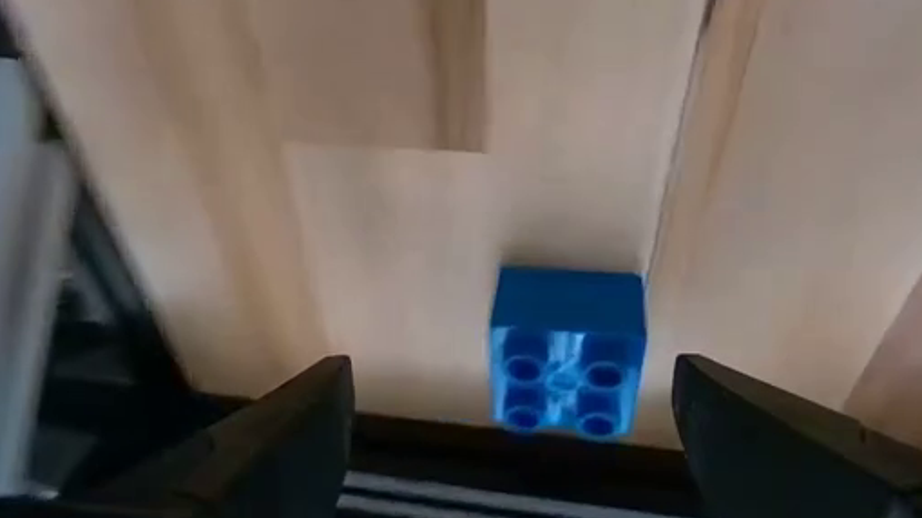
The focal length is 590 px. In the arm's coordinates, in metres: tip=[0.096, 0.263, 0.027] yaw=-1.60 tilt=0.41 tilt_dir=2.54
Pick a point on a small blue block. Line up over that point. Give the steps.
Small blue block: pixel (567, 323)
Where the gripper would land: (533, 329)
Error right in the image ≈ 0.007 m
Error up in the image ≈ 0.001 m
Image right, in the arm's axes = (cos(yaw), sin(yaw)) = (cos(-1.60), sin(-1.60)) = (-0.029, -1.000)
Image up, in the arm's axes = (-sin(yaw), cos(yaw)) = (1.000, -0.029)
Move = error right × image right + error up × image up = 0.007 × (-0.029, -1.000) + 0.001 × (1.000, -0.029) = (0.001, -0.007) m
New position = tip + move = (0.096, 0.263) + (0.001, -0.007) = (0.097, 0.256) m
Length of the move = √(0.001² + (-0.007)²) = 0.007 m
Lined up before moving (within 0.02 m)? 0.007 < 0.02, so yes
